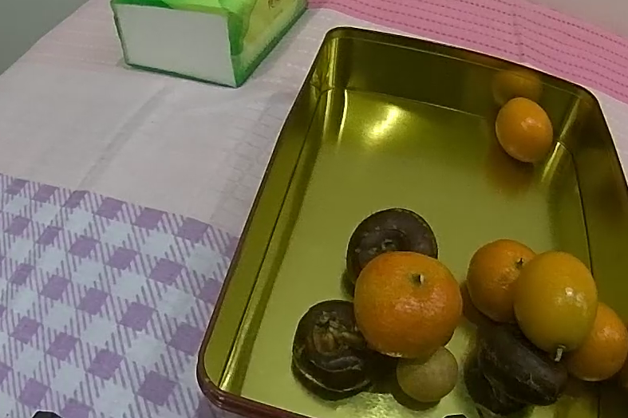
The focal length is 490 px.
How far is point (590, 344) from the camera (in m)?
0.166
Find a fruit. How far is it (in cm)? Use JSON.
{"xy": [408, 305], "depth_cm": 15.9}
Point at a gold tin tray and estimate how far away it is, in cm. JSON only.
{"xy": [390, 121], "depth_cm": 28.1}
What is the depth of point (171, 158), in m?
0.273
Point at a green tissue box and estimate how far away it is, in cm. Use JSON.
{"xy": [204, 17], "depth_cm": 27.4}
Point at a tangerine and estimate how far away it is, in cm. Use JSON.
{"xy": [523, 128], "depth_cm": 24.1}
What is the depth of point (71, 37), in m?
0.373
